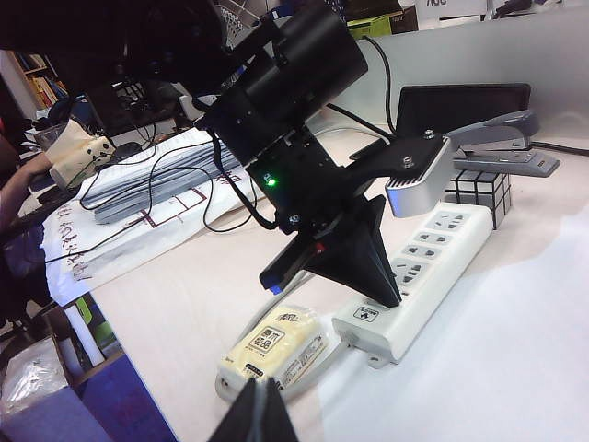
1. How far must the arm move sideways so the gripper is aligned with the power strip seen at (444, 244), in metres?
Best guess: 0.137 metres right.
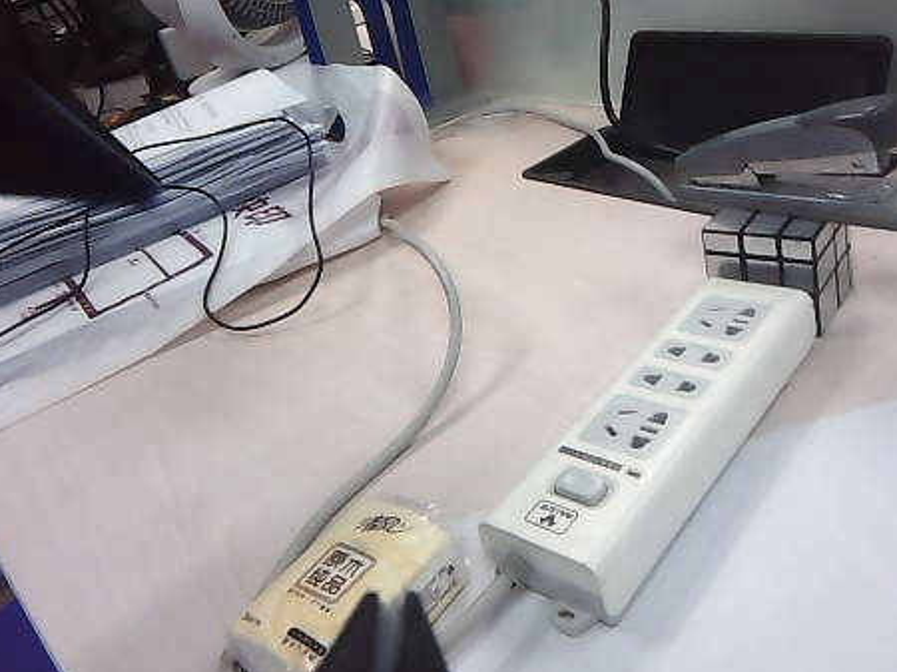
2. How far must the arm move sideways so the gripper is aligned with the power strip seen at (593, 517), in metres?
Best guess: 0.049 metres right.
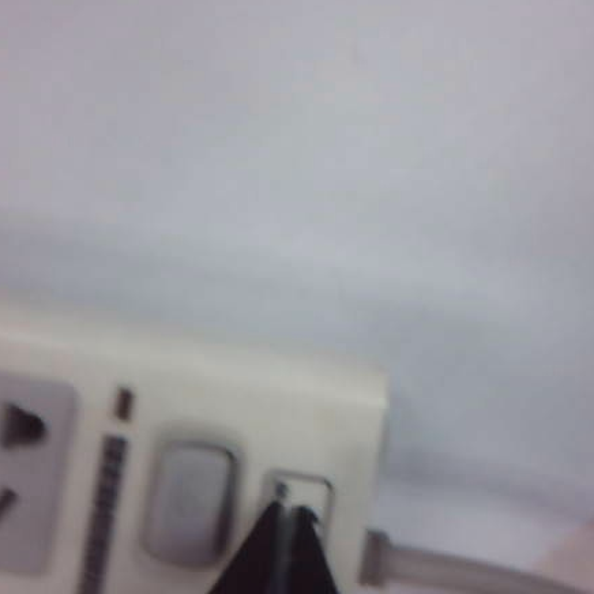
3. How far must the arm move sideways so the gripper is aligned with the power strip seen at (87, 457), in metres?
Best guess: 0.037 metres left.
